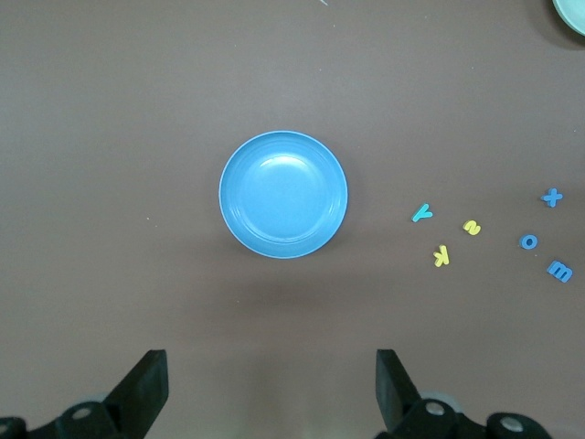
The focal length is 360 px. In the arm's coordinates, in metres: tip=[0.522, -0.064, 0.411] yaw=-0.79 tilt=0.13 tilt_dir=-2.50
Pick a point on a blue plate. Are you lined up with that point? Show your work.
Blue plate: at (284, 194)
Spot straight below the gripper: (293, 206)
Error right in the image: about -0.013 m
Error up in the image: about 0.020 m
Image right, in the arm's axes = (cos(yaw), sin(yaw)) = (cos(-0.79), sin(-0.79)) = (0.704, -0.710)
Image up, in the arm's axes = (-sin(yaw), cos(yaw)) = (0.710, 0.704)
Move = error right * image right + error up * image up = -0.013 * (0.704, -0.710) + 0.020 * (0.710, 0.704) = (0.005, 0.023) m
Target = tip + move = (0.522, -0.064) + (0.005, 0.023) = (0.527, -0.041) m
Distance to move = sqrt(0.005^2 + 0.023^2) = 0.024 m
Lined up (within 0.02 m)? 0.024 >= 0.02, so no
